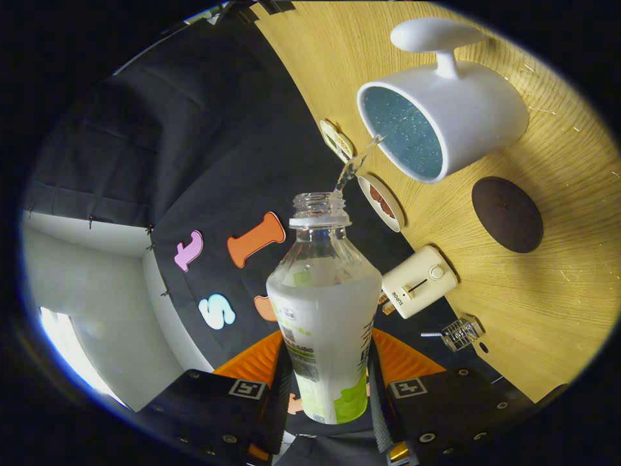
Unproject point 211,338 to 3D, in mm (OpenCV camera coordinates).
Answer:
(-513, 593, 861)

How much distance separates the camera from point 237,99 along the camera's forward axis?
74.1cm

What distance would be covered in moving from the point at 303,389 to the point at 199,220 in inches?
41.78

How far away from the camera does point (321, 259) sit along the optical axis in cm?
9.6

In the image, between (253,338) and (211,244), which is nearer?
(253,338)

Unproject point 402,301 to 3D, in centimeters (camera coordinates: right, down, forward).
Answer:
(17.7, 15.5, 36.8)

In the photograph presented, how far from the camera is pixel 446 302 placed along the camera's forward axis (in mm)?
569

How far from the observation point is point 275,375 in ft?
0.267

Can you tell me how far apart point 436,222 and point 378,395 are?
12.67 inches

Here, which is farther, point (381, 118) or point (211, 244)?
point (211, 244)

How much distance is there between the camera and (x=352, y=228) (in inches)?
28.25

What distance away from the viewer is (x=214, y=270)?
0.887m

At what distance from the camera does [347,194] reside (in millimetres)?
744

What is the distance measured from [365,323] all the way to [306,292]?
38 mm

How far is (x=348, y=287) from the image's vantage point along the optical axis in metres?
0.087

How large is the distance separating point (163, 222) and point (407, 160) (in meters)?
1.476

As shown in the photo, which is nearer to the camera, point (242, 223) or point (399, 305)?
point (399, 305)

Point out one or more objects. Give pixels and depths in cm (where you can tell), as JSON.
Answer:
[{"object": "green-and-white label", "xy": [325, 323], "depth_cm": 8.6}, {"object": "light wooden worktop", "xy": [557, 278]}, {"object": "dark brown round coaster", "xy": [506, 214], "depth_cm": 13.1}, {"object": "small cream toaster-like appliance", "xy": [418, 281], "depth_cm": 36.6}]
